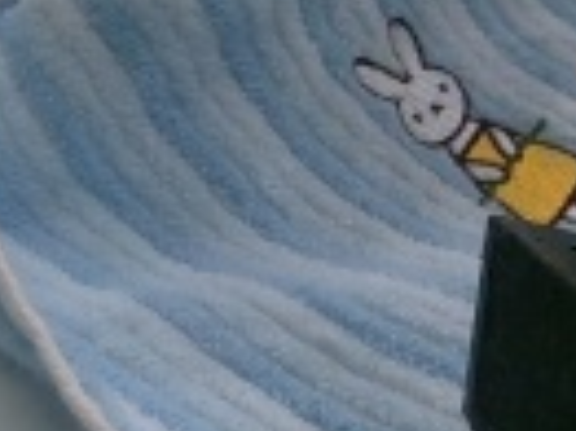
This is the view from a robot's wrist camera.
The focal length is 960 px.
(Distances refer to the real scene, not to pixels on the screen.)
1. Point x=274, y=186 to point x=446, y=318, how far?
4.2 centimeters
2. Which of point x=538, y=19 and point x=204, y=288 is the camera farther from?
point x=538, y=19
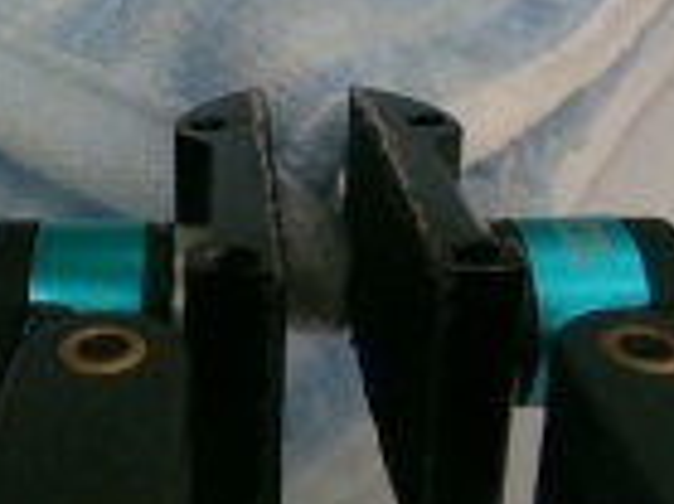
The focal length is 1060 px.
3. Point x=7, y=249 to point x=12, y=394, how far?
2.2 centimeters
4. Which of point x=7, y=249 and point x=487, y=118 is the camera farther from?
point x=487, y=118
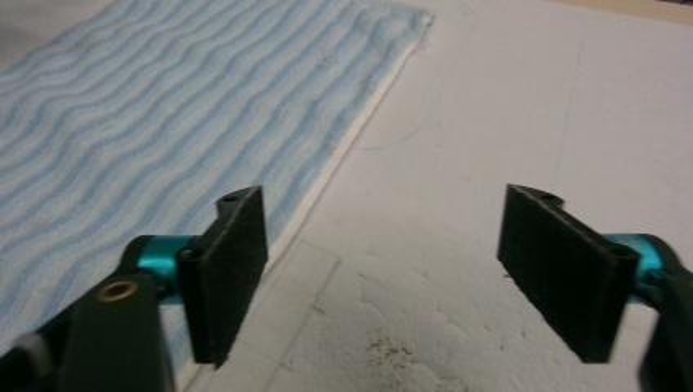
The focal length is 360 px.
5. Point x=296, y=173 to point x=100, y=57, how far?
19.1 centimeters
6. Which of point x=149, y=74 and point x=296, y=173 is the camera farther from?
point x=149, y=74
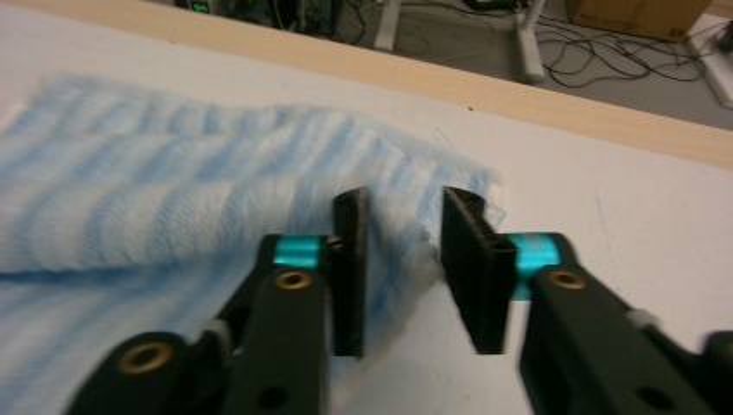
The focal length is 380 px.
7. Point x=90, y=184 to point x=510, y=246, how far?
16.0 centimeters
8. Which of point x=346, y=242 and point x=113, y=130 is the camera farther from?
point x=113, y=130
